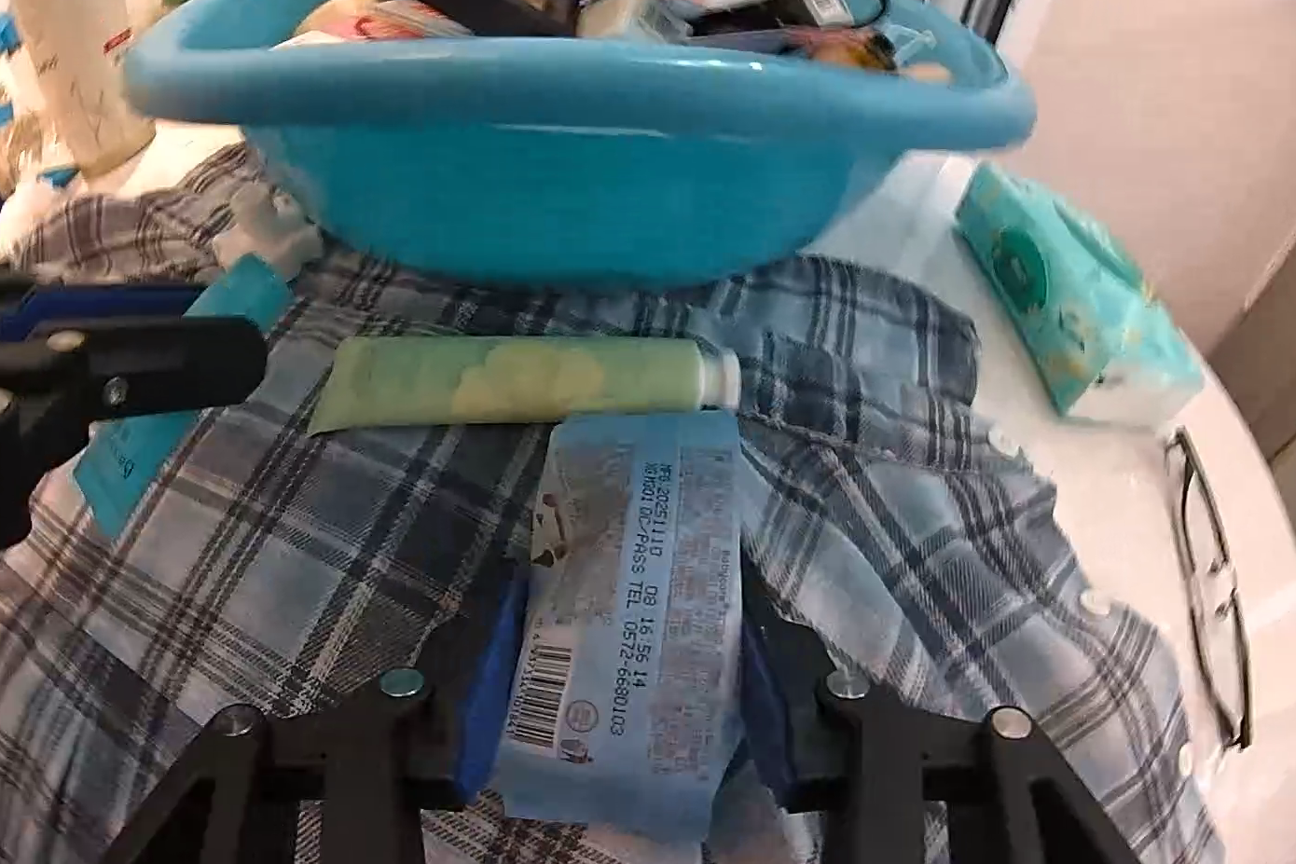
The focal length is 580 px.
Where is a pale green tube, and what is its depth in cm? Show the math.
Location: (517, 389)
Endpoints: (521, 337), (525, 423)
Apparent span = √((525 - 521)² + (423 - 337)²) = 86 px
Actual span ≈ 2.2 cm
Depth = focal length × actual span / apparent span = 580 × 2.2 / 86 = 14.8 cm
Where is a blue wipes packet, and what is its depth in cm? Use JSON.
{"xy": [628, 626], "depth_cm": 9.7}
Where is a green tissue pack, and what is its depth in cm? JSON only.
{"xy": [1076, 300], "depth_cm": 16.0}
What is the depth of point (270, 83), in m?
0.069
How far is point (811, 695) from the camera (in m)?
0.075
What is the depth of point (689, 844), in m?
0.092
